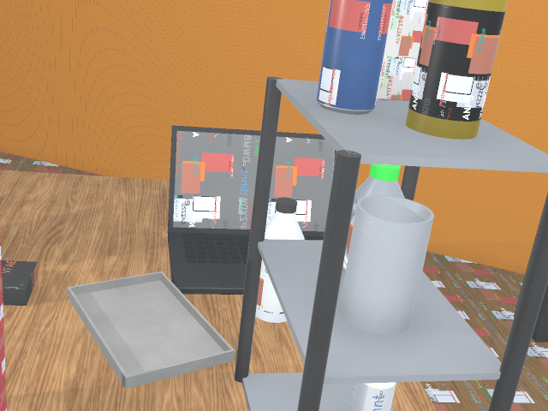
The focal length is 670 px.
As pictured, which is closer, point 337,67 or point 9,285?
point 337,67

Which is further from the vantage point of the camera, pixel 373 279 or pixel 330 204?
pixel 373 279

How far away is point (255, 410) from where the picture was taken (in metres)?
0.77

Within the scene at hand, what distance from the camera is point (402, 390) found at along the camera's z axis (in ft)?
2.81

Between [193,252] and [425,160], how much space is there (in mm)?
710

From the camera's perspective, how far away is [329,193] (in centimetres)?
125.9

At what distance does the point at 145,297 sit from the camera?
994 millimetres

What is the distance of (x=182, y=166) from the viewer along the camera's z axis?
1197 mm

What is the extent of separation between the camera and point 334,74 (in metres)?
0.57

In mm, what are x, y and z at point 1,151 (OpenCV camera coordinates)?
(-1472, -293, 3596)

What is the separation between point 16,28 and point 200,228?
2579 mm

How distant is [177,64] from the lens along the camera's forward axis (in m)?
3.10

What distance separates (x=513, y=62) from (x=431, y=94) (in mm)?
2295

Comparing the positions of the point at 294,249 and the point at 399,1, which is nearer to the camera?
the point at 399,1

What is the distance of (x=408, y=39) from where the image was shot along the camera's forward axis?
0.65 metres

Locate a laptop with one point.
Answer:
(226,199)

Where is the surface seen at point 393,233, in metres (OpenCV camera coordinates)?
(0.102, 0.024, 0.568)

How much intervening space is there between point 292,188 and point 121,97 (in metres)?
2.21
